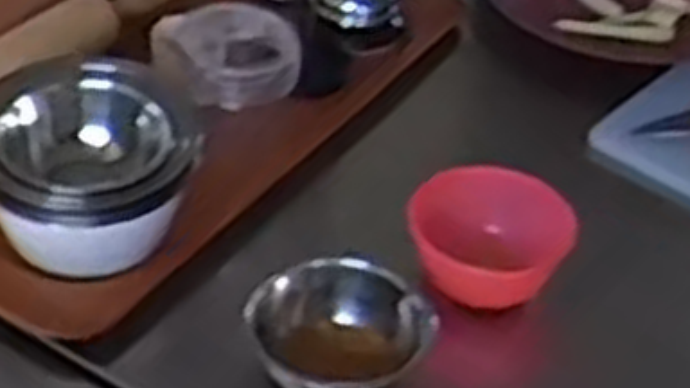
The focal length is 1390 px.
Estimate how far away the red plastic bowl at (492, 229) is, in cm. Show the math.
Edge pixels: (407, 231), (579, 231)
Actual size: about 11.2 cm
Size in pixels = 579 - 407 = 172 px
Distance from the camera = focal length * actual size / size in pixels = 1390 * 11.2 / 172 = 90.5 cm
